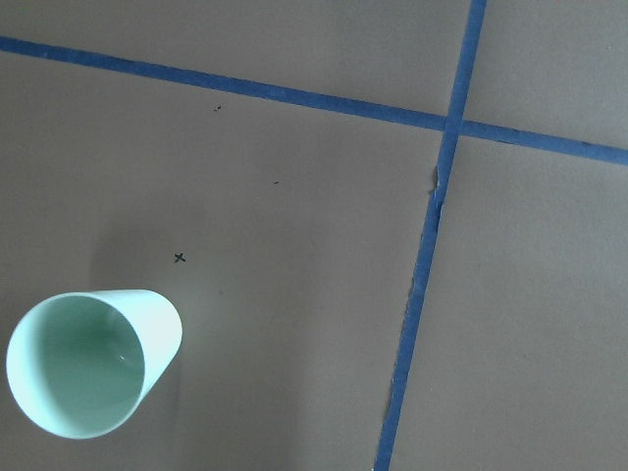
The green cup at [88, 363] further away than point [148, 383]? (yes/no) Yes.
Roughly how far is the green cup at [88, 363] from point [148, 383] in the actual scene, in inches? 2.9in.
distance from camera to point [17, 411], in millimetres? 322mm.
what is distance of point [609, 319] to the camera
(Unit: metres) 0.301m.
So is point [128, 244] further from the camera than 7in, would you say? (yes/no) Yes.
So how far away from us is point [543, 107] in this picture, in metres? 0.300m.
